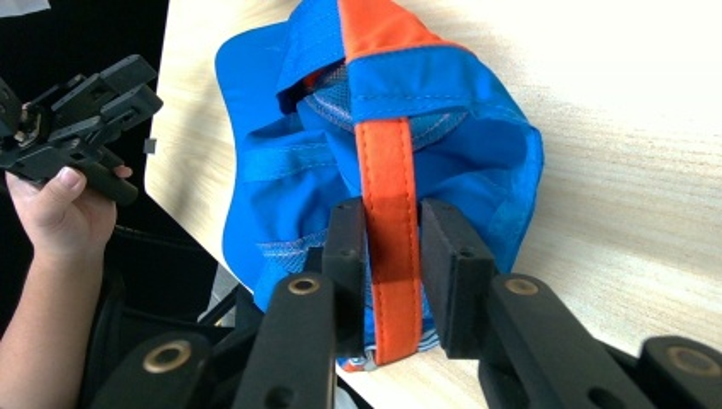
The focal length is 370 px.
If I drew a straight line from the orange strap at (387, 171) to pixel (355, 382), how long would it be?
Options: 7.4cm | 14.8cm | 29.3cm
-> 14.8cm
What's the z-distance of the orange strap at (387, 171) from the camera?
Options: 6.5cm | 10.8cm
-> 10.8cm
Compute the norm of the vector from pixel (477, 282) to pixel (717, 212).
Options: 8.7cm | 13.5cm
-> 8.7cm
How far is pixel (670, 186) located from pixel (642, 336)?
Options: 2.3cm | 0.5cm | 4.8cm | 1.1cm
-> 4.8cm
